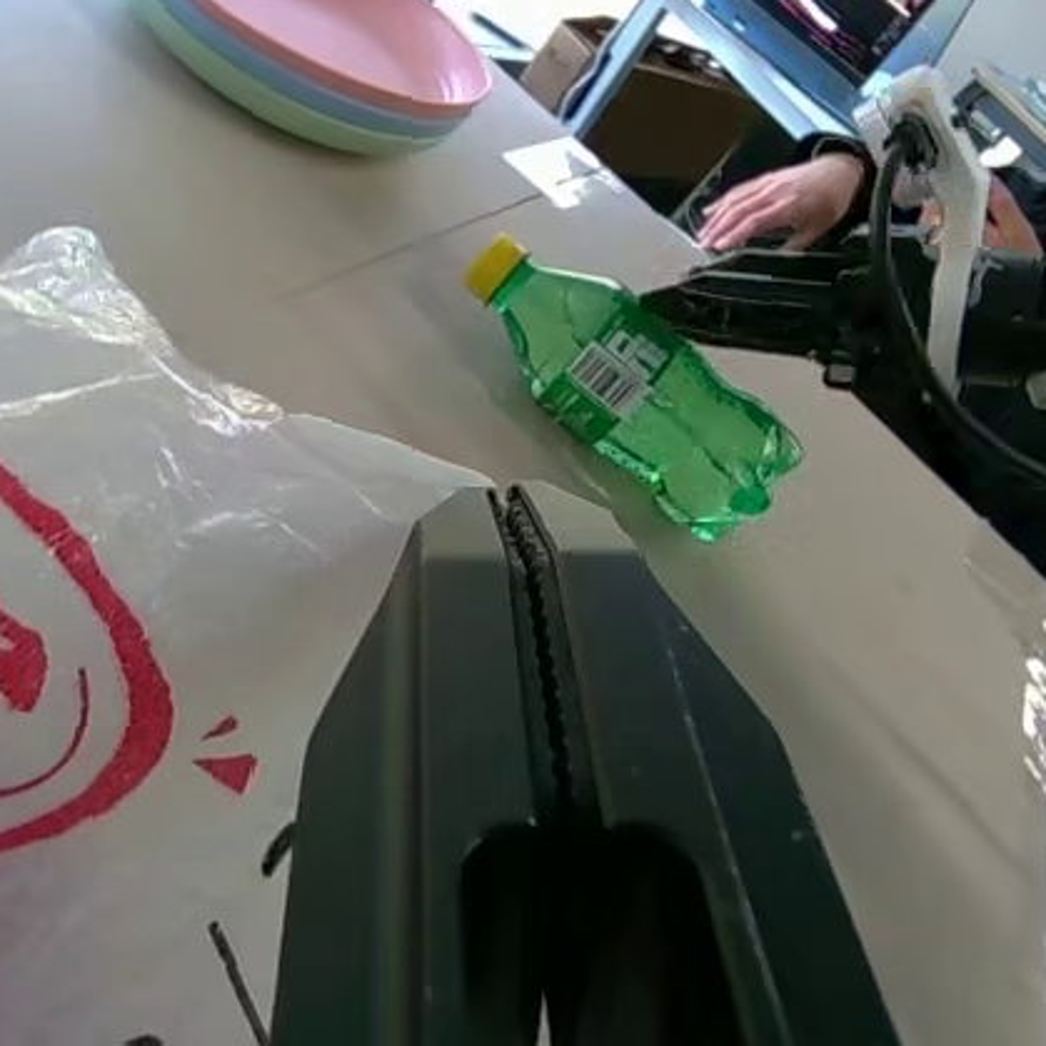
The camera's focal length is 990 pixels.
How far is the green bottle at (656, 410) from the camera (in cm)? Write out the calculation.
Actual size ≈ 16.3 cm
Opposite edges: (479, 253), (767, 509)
Size in pixels = √((767 - 479)² + (509 - 253)²) = 385 px
Depth = focal length · actual size / size in pixels = 990 · 16.3 / 385 = 41.9 cm
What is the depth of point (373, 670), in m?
0.069
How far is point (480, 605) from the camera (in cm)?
7.2
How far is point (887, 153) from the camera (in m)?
0.321
